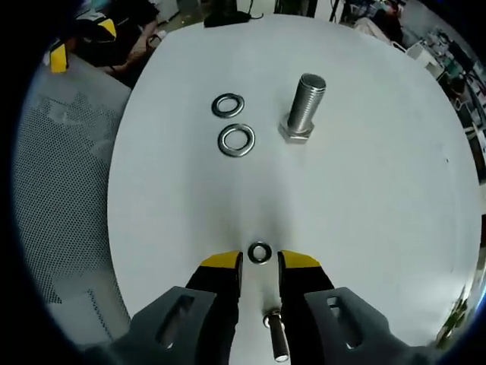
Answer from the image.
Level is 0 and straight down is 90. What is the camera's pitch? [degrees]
75

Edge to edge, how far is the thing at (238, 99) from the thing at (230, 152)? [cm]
1

